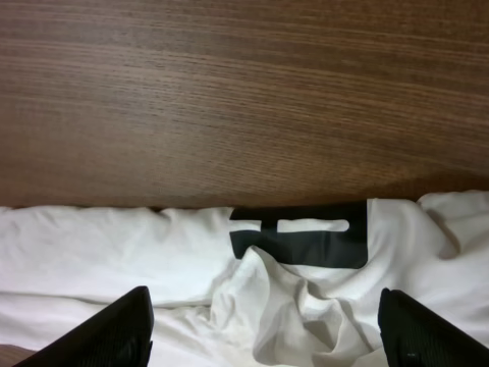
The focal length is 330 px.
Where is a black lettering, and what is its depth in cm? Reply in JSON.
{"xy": [301, 234], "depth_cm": 20.3}
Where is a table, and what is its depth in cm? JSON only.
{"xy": [276, 92], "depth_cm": 20.7}
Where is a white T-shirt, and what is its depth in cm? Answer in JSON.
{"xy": [83, 245], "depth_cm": 26.2}
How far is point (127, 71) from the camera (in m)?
0.229
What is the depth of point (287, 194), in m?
0.218
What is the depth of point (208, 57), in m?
0.213
